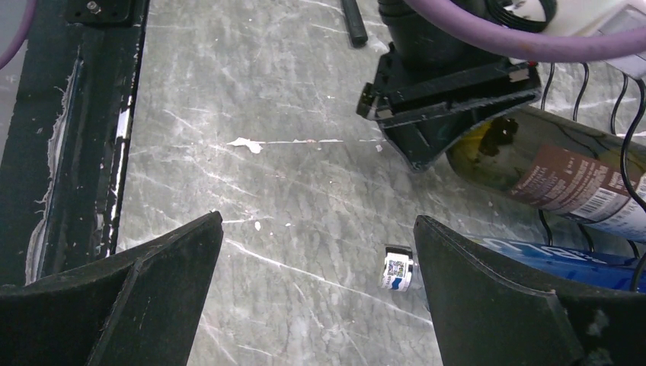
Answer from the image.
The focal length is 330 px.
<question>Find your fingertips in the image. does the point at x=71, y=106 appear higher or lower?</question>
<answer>In the image, the point at x=71, y=106 appears higher than the fingertips.</answer>
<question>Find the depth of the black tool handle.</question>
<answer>About 36.0cm.</answer>
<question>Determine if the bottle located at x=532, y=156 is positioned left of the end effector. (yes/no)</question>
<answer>No</answer>
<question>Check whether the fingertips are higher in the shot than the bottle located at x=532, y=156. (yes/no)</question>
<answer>No.</answer>
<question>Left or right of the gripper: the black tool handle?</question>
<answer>That's right.</answer>
